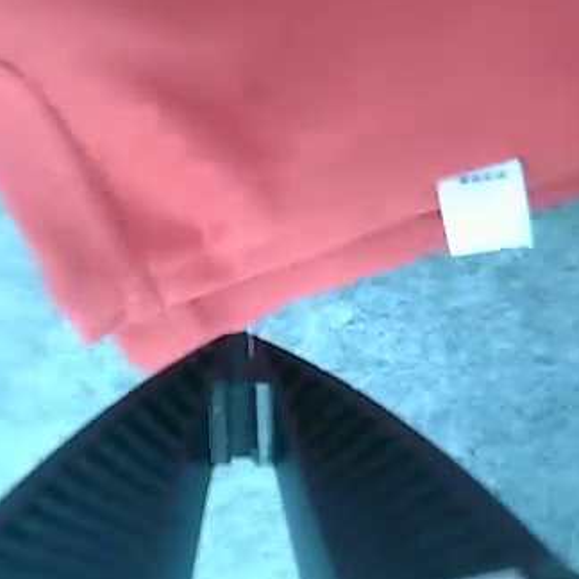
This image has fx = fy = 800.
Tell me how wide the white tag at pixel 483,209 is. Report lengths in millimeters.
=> 17 millimeters
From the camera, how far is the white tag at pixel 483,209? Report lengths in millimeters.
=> 160 millimeters
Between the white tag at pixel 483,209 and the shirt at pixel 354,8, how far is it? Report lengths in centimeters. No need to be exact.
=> 5 centimeters
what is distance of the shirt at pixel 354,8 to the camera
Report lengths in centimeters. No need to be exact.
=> 14 centimeters
